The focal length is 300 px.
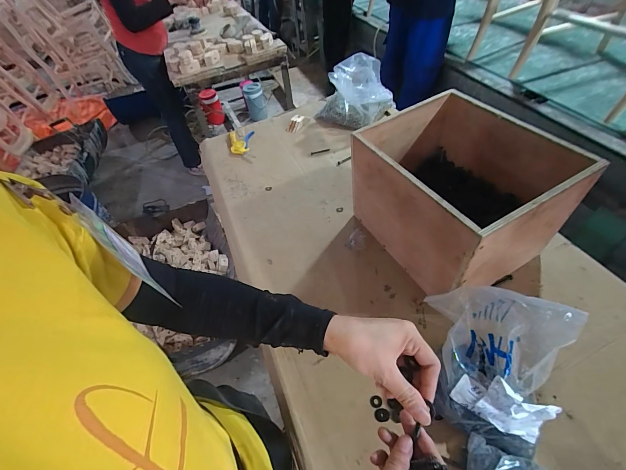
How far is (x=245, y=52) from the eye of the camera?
165.9cm

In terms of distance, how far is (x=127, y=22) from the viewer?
5.740 feet

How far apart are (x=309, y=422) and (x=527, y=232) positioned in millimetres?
463

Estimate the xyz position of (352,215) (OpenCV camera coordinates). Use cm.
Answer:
(10.1, -5.0, 78.6)

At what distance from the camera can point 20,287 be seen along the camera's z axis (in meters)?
0.16

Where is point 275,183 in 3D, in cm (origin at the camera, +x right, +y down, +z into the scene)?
(-11.1, -15.1, 89.7)

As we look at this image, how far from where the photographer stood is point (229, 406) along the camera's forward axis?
0.40 metres

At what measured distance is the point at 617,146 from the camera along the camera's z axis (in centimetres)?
100.1

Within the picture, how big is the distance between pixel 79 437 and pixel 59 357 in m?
0.04

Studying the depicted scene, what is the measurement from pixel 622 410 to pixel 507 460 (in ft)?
0.71

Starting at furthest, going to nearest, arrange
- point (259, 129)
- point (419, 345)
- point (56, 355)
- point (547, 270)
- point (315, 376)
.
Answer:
point (259, 129), point (547, 270), point (315, 376), point (419, 345), point (56, 355)

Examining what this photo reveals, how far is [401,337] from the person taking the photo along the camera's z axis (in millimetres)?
315

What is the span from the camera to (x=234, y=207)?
85.2 centimetres

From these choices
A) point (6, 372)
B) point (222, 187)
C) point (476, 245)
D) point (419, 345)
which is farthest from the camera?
point (222, 187)

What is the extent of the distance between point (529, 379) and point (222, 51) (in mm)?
1957

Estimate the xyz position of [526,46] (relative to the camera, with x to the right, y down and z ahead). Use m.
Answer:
(0.829, -0.733, 1.183)

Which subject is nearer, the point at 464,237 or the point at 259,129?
the point at 464,237

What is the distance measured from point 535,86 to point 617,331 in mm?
1059

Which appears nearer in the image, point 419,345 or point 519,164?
point 419,345

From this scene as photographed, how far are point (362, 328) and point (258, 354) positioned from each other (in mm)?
1193

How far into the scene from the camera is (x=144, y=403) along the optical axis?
0.19 meters

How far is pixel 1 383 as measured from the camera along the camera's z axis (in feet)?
0.46

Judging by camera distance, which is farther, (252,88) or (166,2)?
(252,88)
